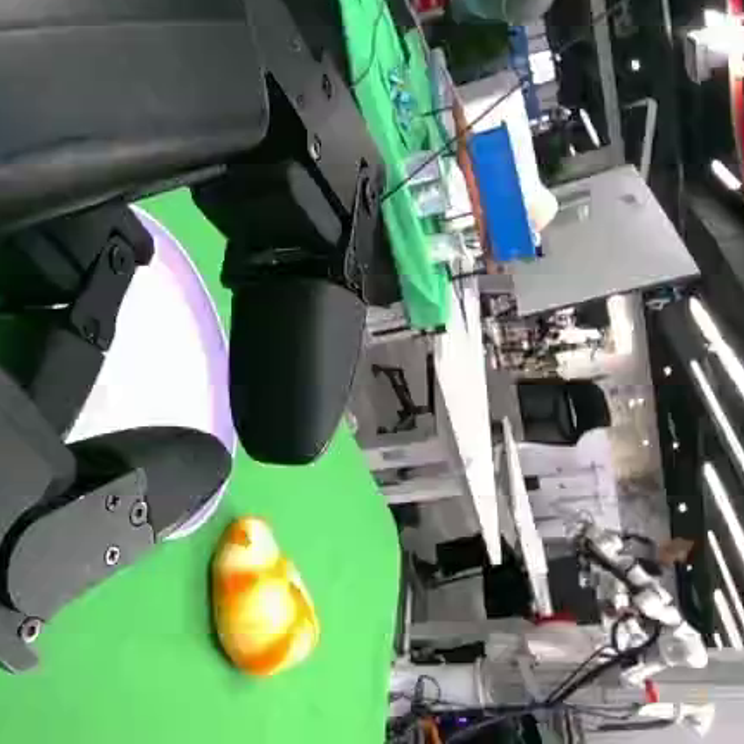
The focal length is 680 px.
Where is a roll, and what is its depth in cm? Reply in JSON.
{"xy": [261, 601], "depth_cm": 44.4}
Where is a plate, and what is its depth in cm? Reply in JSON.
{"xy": [173, 340], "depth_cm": 45.6}
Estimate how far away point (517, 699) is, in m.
2.486
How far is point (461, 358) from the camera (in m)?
1.471
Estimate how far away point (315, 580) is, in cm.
61.5
